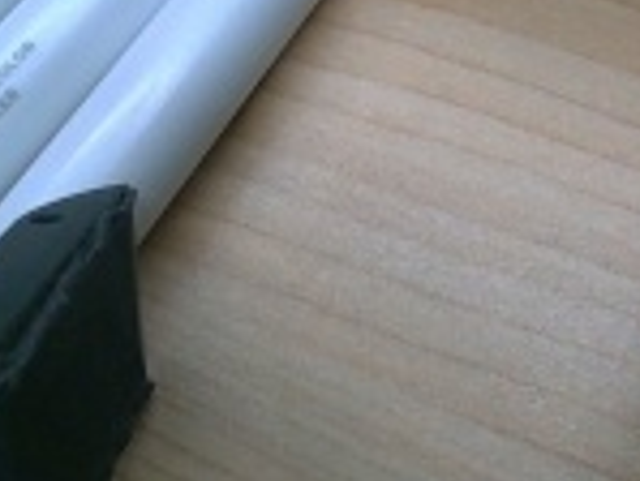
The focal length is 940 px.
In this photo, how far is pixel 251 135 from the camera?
0.121 meters

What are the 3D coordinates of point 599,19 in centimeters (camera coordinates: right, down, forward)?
(3.9, -3.1, 12.8)

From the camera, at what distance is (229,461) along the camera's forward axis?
0.103 metres

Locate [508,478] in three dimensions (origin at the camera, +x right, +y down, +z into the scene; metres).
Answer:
(0.020, 0.025, 0.101)

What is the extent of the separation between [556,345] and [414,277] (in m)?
0.018

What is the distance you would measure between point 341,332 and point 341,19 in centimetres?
4.6

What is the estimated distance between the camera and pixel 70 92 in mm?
112

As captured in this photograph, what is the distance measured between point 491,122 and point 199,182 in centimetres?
3.9

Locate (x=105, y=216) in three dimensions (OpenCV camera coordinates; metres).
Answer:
(-0.018, -0.002, 0.082)

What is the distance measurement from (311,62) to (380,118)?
0.013m

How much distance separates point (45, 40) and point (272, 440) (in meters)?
0.054

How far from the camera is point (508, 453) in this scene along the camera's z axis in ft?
0.335

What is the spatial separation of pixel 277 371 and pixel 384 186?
0.027 m

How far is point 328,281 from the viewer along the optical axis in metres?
0.112

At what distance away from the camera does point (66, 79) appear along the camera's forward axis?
0.111 metres

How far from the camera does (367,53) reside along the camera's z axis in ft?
0.415

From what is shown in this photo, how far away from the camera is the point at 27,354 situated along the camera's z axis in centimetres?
6.5

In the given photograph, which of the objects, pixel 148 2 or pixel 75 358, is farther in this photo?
pixel 148 2

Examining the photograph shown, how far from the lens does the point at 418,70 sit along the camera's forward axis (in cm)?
12.5
